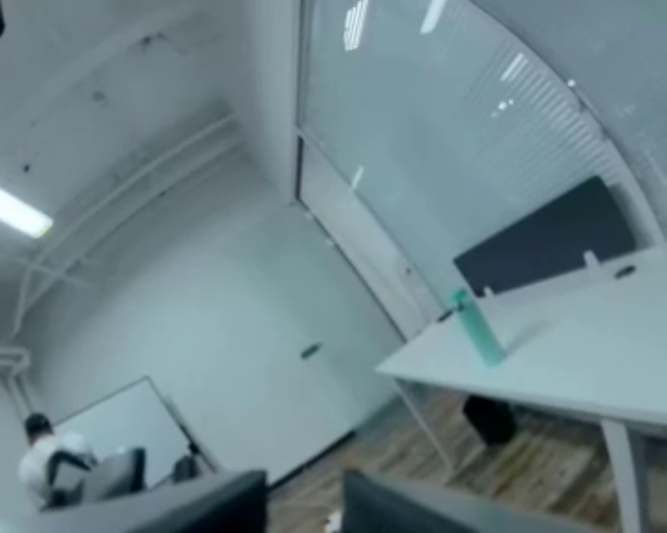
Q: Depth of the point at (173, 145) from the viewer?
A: 2.75 metres.
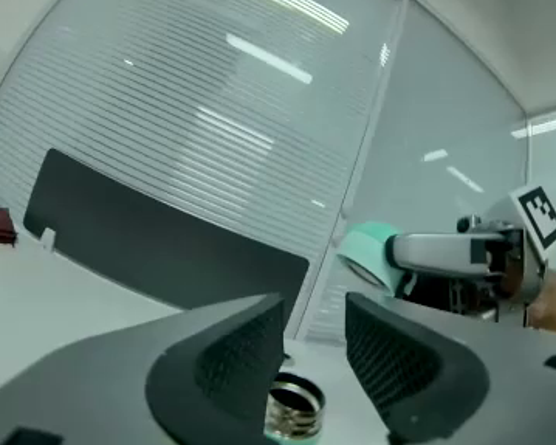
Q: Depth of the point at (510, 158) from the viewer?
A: 0.96 metres.
